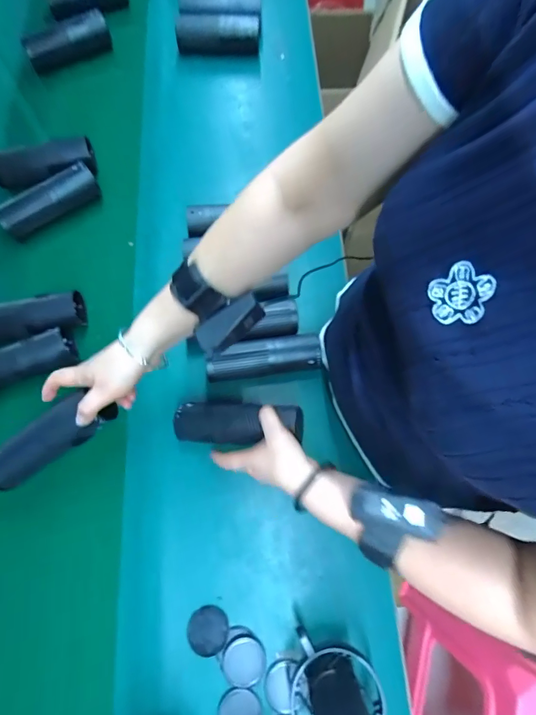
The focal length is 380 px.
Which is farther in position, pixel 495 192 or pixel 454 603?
pixel 454 603

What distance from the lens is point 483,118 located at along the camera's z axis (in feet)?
0.67

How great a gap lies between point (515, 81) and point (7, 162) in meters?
0.74

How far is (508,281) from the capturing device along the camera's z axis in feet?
0.64

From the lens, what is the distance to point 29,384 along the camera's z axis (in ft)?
1.83

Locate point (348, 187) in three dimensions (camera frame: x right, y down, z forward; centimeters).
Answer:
(7.1, -15.1, 33.6)

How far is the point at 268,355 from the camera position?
1.749 feet

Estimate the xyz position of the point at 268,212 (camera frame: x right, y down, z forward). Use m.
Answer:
(0.000, -0.129, 0.337)

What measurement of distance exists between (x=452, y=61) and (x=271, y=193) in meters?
0.16

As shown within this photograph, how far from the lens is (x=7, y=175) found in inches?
25.65

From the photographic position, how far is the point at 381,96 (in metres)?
0.28

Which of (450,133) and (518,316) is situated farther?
(450,133)

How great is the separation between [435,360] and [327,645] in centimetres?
38.9

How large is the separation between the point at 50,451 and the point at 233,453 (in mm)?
214

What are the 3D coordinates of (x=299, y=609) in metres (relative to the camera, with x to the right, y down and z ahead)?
(0.040, 0.320, 0.483)

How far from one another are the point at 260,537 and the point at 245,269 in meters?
0.35

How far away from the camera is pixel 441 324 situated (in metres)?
0.23

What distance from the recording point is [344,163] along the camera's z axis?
32.0 centimetres

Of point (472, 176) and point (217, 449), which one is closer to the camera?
point (472, 176)

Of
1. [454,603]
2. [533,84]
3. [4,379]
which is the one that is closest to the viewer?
[533,84]

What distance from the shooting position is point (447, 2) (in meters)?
0.21

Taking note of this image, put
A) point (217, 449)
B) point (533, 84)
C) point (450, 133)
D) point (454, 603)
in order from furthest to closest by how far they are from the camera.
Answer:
1. point (217, 449)
2. point (454, 603)
3. point (450, 133)
4. point (533, 84)

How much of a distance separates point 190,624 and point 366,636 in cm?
22.7
